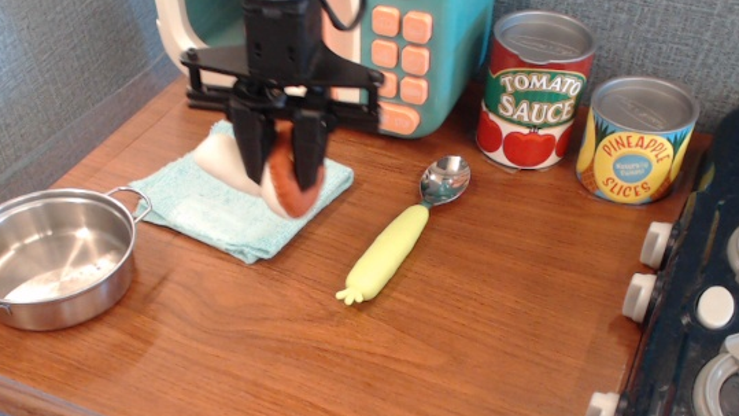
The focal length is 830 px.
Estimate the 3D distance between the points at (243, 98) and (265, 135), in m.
0.03
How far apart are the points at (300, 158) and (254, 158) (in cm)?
2.6
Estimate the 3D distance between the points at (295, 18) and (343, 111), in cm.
5.5
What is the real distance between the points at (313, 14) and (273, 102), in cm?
4.8
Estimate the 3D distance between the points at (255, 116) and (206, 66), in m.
0.03
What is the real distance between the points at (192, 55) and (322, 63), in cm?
6.5
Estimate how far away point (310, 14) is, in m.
0.39
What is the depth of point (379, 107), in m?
0.42
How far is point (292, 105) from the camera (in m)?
0.42
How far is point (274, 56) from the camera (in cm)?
39.7
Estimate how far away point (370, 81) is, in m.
0.41
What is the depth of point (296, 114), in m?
0.43
